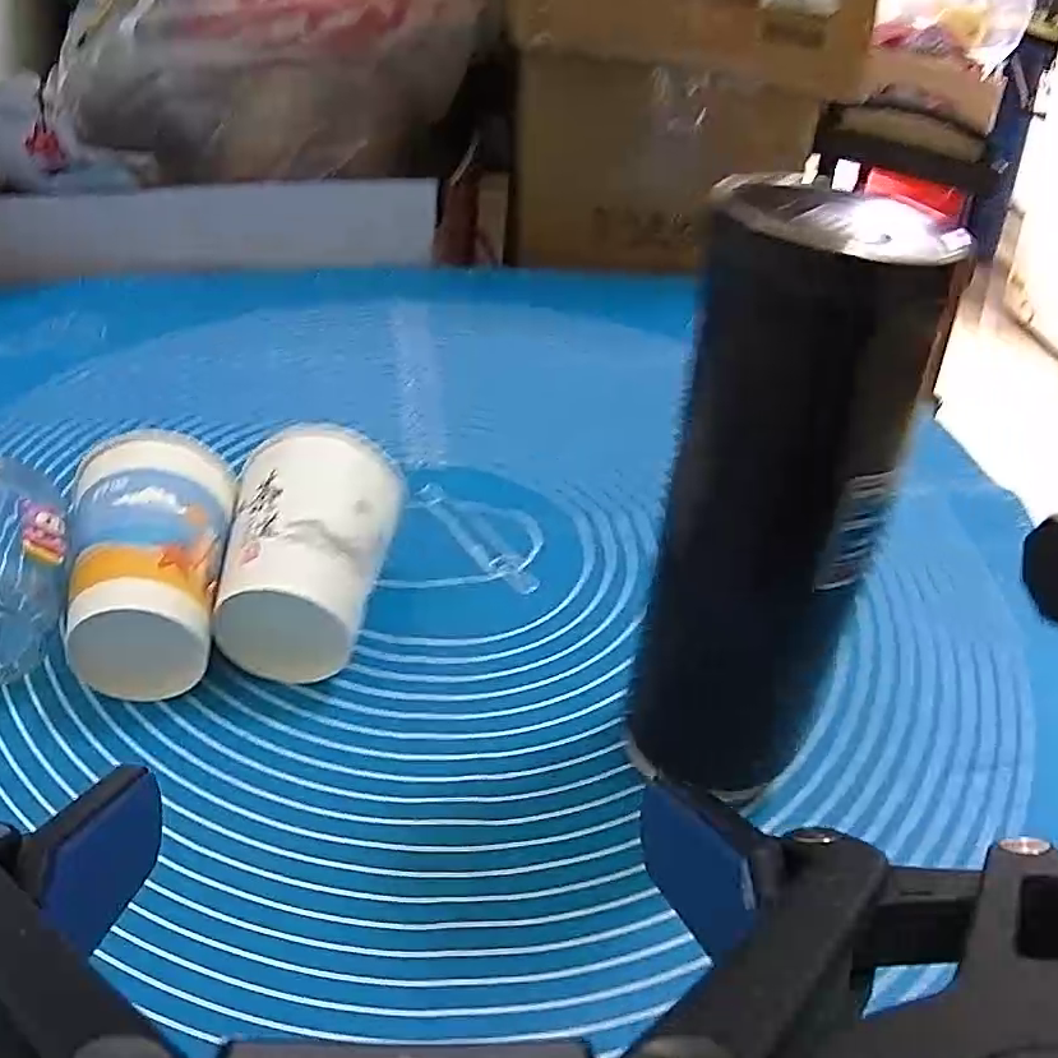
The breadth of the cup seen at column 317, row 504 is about 5.6 centimeters.
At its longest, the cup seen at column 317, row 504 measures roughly 10.1 centimeters.
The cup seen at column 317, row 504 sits 34.7 centimeters from the camera.
